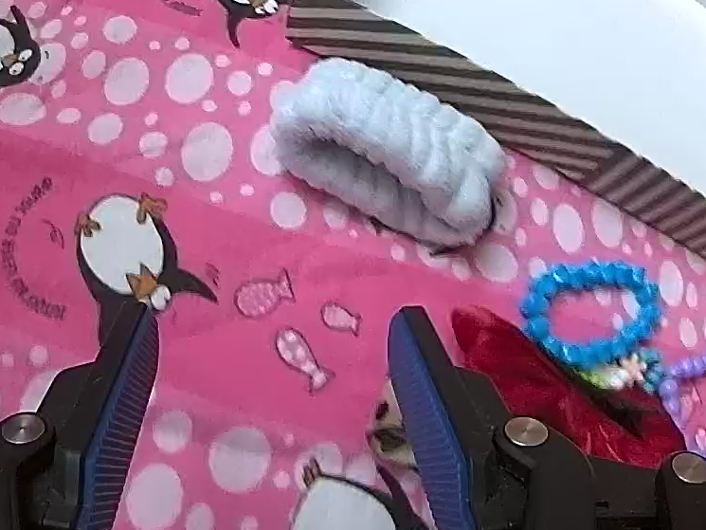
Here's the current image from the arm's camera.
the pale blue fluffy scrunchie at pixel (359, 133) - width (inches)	1.9
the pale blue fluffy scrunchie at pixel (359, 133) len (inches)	3.2
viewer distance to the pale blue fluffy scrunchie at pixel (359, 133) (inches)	7.3
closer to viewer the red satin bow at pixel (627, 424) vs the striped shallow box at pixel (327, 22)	red satin bow
